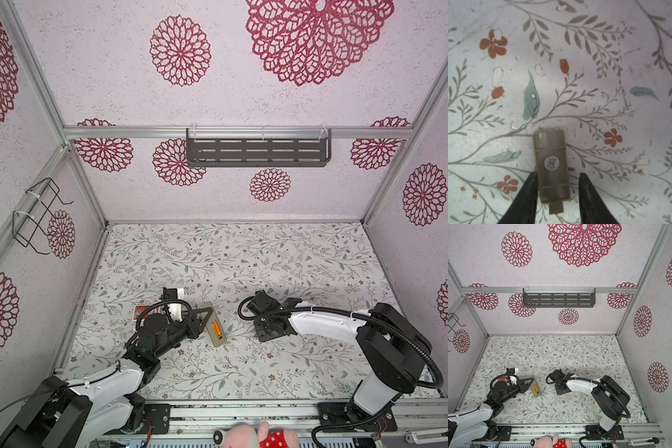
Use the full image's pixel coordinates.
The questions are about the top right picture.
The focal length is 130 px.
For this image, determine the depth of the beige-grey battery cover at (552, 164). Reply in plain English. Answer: The distance between the lens and the beige-grey battery cover at (552, 164) is 9.7 cm.
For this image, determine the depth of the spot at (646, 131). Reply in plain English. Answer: The distance between the lens and the spot at (646, 131) is 10.0 cm.
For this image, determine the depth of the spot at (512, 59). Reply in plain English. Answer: The distance between the lens and the spot at (512, 59) is 8.3 cm.
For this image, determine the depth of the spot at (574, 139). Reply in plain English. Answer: The distance between the lens and the spot at (574, 139) is 9.6 cm.
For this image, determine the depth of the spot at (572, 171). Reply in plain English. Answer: The distance between the lens and the spot at (572, 171) is 10.1 cm.
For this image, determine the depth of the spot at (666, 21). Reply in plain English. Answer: The distance between the lens and the spot at (666, 21) is 8.7 cm.
